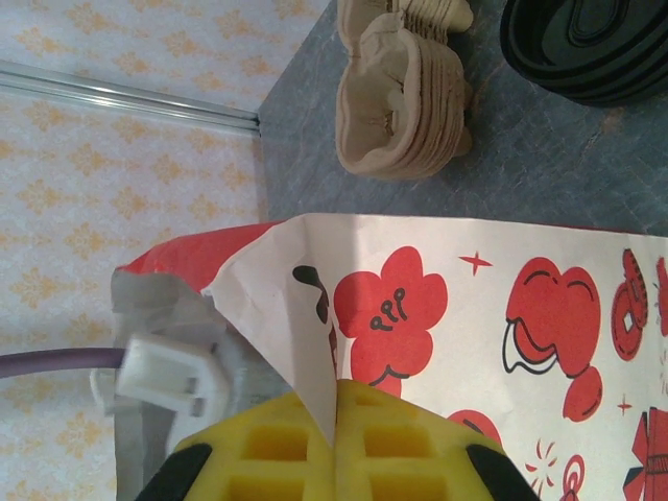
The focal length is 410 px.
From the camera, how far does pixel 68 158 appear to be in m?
0.659

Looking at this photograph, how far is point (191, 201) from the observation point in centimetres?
74.8

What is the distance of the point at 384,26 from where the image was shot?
31.4 centimetres

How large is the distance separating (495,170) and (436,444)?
0.985ft

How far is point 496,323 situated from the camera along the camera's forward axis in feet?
0.444

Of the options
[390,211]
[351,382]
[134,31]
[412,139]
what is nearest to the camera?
[351,382]

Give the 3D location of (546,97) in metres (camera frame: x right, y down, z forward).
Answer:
(0.150, -0.108, 0.292)

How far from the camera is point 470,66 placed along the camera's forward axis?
1.150ft

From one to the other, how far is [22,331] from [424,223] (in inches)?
26.07

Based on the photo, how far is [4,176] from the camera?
0.606 meters

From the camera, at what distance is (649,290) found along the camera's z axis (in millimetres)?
192

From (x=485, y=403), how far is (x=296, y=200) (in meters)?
0.523

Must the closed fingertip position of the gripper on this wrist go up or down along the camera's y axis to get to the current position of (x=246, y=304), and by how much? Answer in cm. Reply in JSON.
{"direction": "up", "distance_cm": 2.4}

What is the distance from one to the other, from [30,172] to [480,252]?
2.390 feet

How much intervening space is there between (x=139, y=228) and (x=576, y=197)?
64.7 centimetres

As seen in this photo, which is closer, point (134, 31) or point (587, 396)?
point (587, 396)

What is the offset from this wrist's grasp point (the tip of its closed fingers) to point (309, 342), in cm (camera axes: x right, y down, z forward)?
(-0.6, -1.6, -1.3)

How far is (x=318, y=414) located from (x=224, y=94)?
0.796m

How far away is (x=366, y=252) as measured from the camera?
107 mm

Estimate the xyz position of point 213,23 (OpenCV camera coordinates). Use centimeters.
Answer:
(-18.7, -33.5, 60.6)

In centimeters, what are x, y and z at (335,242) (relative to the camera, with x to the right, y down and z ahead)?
(-0.1, -0.1, 10.0)

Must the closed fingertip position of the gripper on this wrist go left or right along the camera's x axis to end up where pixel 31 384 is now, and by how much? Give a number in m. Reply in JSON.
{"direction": "left", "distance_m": 0.423}

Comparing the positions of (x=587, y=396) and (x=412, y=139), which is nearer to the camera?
(x=587, y=396)

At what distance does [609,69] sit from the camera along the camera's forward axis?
197 millimetres

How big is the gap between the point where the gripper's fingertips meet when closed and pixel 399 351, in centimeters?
2.8

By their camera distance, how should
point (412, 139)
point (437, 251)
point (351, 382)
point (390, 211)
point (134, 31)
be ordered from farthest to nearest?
point (134, 31) > point (390, 211) > point (412, 139) > point (437, 251) > point (351, 382)

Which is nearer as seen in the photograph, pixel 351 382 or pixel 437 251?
pixel 351 382
